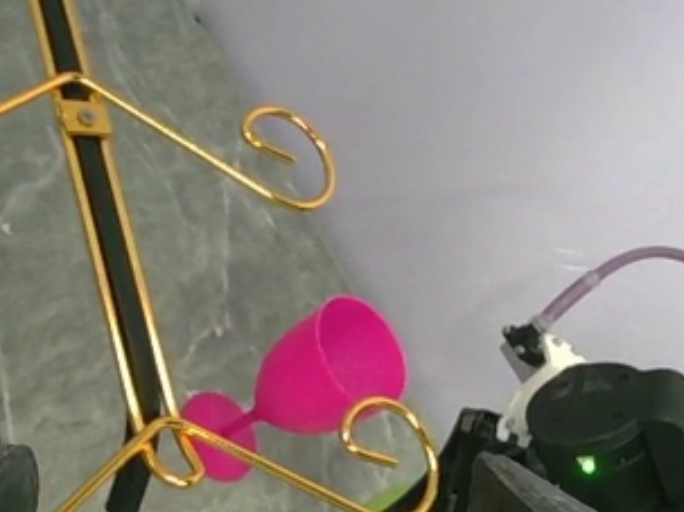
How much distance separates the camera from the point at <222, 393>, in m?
0.709 metres
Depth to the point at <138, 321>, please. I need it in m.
0.322 metres
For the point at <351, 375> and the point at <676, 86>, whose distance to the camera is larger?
the point at <676, 86>
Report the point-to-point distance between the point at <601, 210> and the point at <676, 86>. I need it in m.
0.115 metres
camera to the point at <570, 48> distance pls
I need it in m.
0.785 metres
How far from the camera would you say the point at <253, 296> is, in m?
0.793 metres
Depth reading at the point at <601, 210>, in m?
0.794 metres
